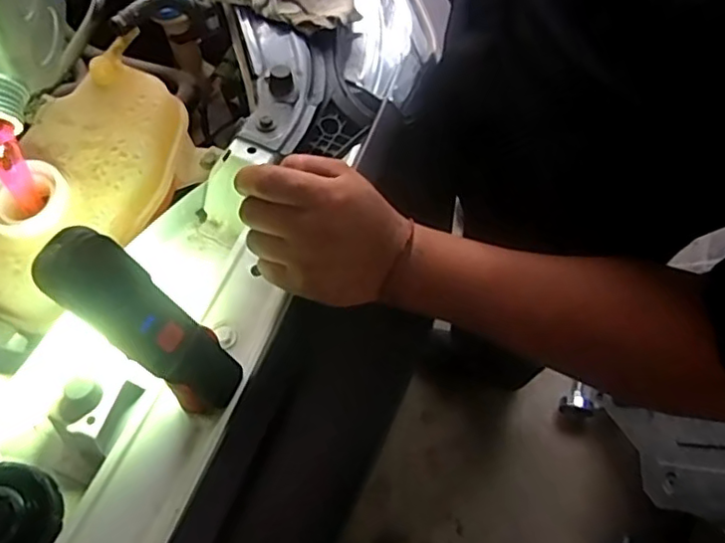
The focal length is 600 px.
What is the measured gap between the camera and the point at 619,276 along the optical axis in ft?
1.259

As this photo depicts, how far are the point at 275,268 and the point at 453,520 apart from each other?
1.027 metres

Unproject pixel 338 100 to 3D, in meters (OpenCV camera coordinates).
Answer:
(-0.022, -0.155, 0.542)

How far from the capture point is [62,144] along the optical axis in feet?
1.572

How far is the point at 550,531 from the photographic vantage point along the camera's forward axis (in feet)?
3.986

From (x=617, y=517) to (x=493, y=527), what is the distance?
0.249 meters

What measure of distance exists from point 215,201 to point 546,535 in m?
1.048

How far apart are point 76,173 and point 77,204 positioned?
0.034m

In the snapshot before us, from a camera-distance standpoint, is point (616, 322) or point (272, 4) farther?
point (272, 4)

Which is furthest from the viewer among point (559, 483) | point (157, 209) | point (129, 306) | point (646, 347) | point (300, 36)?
point (559, 483)

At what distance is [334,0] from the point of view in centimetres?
59.4

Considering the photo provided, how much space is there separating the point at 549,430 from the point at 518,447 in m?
0.078

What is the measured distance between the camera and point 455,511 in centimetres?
125.6

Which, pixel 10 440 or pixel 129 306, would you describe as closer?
pixel 129 306

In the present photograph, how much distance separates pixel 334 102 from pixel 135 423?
1.040ft

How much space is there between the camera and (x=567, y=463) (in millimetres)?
1277

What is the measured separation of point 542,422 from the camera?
4.329 feet

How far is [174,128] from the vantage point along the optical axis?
1.675ft

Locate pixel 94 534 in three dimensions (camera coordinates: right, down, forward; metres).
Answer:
(-0.161, 0.158, 0.358)

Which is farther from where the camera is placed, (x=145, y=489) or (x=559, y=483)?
(x=559, y=483)

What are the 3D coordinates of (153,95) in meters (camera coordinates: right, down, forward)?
(-0.176, -0.149, 0.505)

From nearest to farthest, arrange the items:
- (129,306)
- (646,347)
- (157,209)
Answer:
(129,306)
(646,347)
(157,209)

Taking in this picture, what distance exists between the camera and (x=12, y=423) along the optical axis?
15.40 inches
